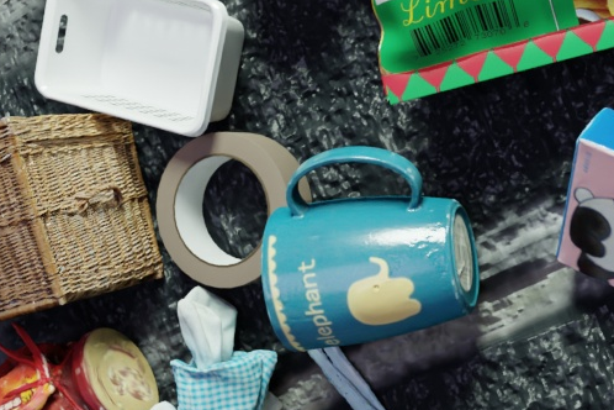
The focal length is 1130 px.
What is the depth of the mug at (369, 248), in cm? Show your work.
Endpoints: (259, 248), (476, 249)
Physical span ≈ 11.9 cm
Span in the image = √((476 - 259)² + (249 - 248)²) = 217 px
Depth = focal length × physical span / span in the image = 1130 × 11.9 / 217 = 62.0 cm
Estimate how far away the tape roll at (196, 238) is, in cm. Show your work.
Endpoints: (227, 131), (227, 288)
Physical span ≈ 9.6 cm
Span in the image = 288 - 131 = 157 px
Depth = focal length × physical span / span in the image = 1130 × 9.6 / 157 = 69.1 cm
